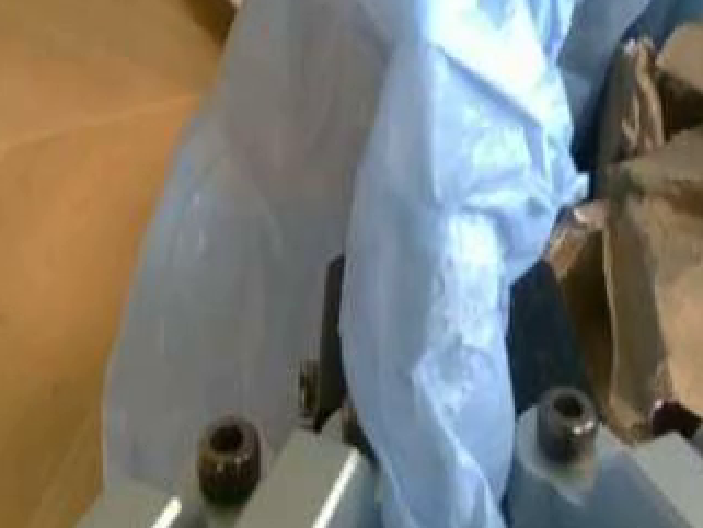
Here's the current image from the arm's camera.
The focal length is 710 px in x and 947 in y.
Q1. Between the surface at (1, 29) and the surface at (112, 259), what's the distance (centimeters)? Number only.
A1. 17.9

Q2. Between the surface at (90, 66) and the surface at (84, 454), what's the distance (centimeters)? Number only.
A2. 23.0

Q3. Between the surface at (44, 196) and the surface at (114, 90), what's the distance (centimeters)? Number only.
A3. 8.2

